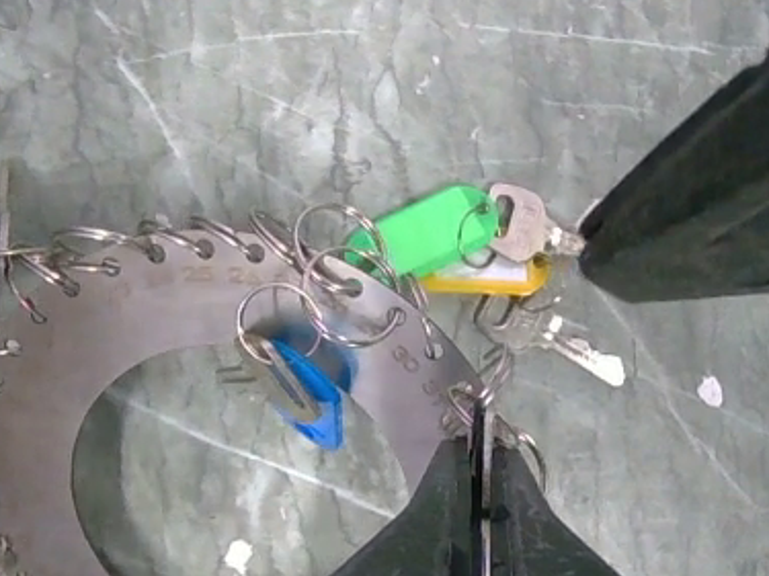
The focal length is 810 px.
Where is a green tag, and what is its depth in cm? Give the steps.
Location: (450, 222)
Edges: (388, 254), (492, 205)
Apparent size = √((492 - 388)² + (254 - 205)²) = 115 px
True size ≈ 3.5 cm
Distance from the camera = focal length · true size / apparent size = 810 · 3.5 / 115 = 24.7 cm
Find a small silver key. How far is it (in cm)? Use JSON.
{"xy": [528, 232], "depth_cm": 25.3}
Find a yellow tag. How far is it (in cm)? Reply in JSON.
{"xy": [505, 277], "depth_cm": 24.9}
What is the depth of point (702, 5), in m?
0.275
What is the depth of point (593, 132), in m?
0.263
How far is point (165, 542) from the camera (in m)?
0.226
